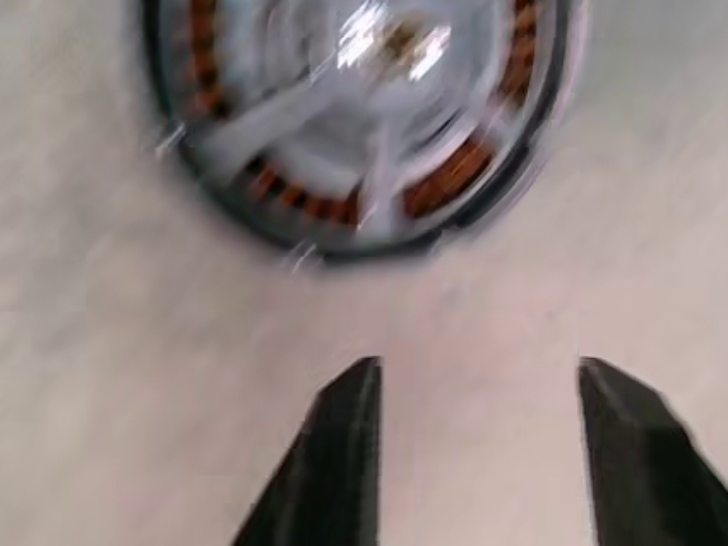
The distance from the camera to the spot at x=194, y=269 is 15 cm.
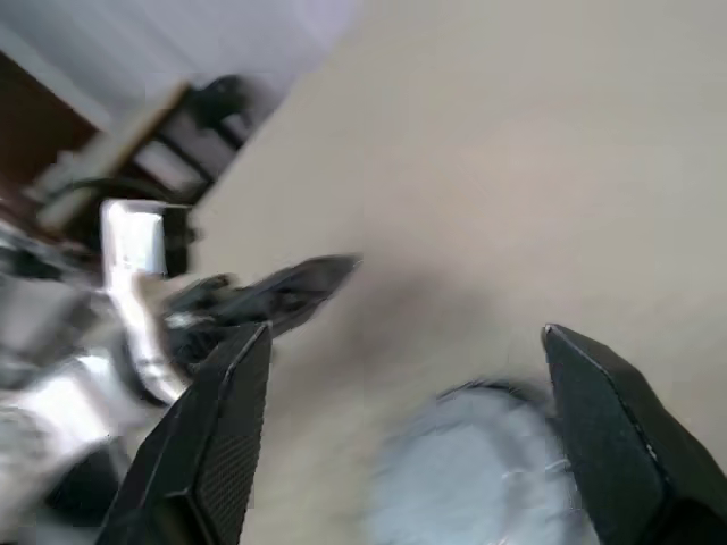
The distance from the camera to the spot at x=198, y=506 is 6 cm.
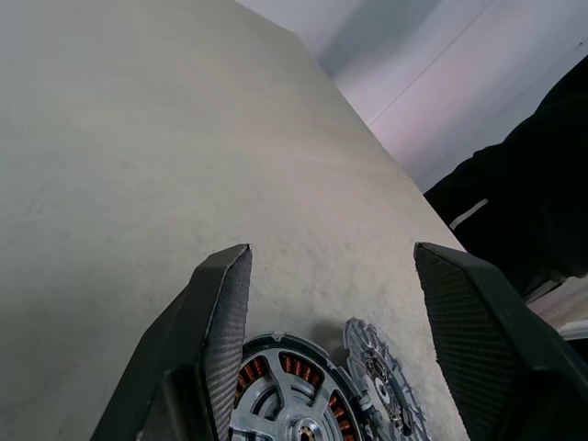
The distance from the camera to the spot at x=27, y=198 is 17 cm.
